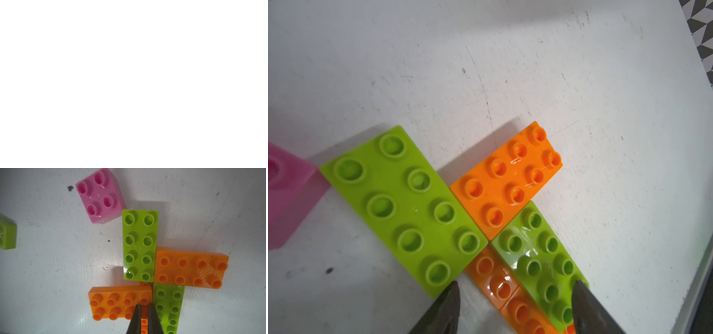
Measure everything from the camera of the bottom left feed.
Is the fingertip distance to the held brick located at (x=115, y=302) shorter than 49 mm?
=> Yes.
